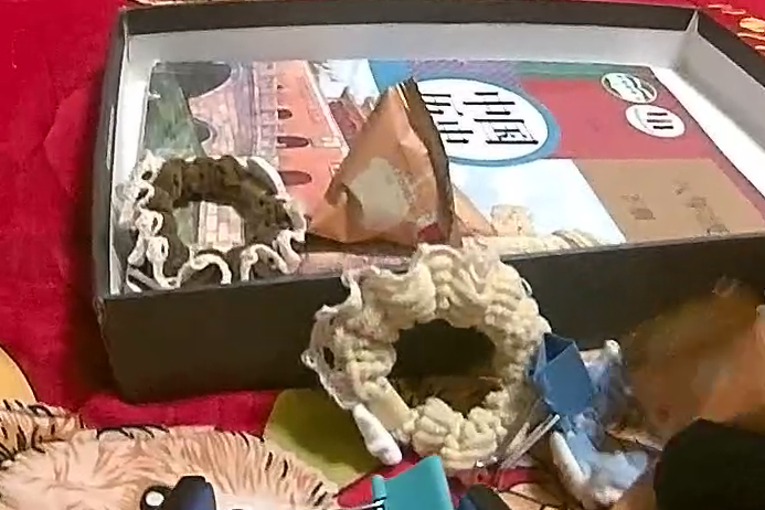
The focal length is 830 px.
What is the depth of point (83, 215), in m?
0.286
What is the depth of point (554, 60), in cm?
41.4
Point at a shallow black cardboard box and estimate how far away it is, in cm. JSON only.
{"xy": [193, 339], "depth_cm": 22.0}
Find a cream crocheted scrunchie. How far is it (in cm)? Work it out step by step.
Location: (464, 289)
Edges: (395, 461), (449, 247)
Apparent size = √((449 - 395)² + (461 - 247)²) = 221 px
Actual size ≈ 6.0 cm
Depth = focal length · actual size / apparent size = 830 · 6.0 / 221 = 22.5 cm
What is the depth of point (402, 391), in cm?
22.7
